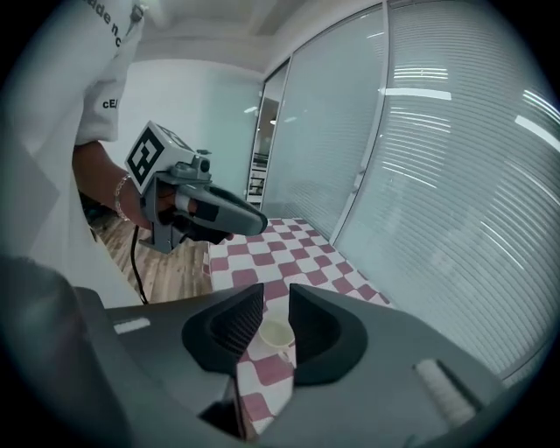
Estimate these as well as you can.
What depth would a depth sensor at the camera report for the spot at pixel (325,276) (millimetres)? Reply in plain English. 487 mm or so.
Please compare the spot at pixel (165,166) and the spot at pixel (268,166) and say which is nearer to the camera. Reply in plain English. The spot at pixel (165,166).
how far is it the spot at pixel (343,261) to the spot at pixel (359,263)
Answer in millimetres. Reply in plain English. Straight line: 86 mm.
What's the camera's distance to the spot at pixel (359,263) (millimetres)? Reply in plain English. Roughly 577 mm.
Which one is less deep in the scene, the spot at pixel (319,229) or the spot at pixel (343,261)? Reply in plain English. The spot at pixel (343,261) is nearer the lens.
Estimate the distance from the camera to the spot at pixel (377,183). Answer in millimetres. Reply in plain English. I'd say 495 mm.
